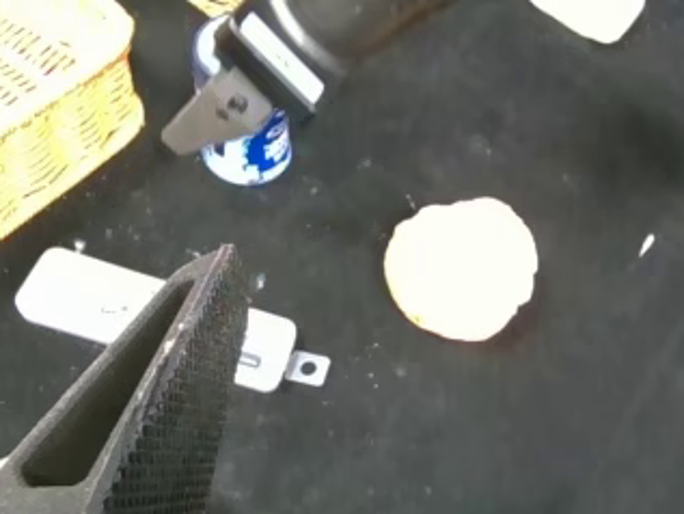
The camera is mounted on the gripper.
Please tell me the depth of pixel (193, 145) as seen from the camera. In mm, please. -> Around 331 mm.
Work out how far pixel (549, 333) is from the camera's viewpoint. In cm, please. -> Looks like 37.5 cm.
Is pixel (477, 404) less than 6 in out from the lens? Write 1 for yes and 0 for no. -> 0
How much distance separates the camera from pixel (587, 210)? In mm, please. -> It's roughly 423 mm from the lens.
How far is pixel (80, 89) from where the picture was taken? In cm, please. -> Estimated at 35.7 cm.
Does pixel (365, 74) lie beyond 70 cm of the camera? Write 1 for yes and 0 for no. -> 0
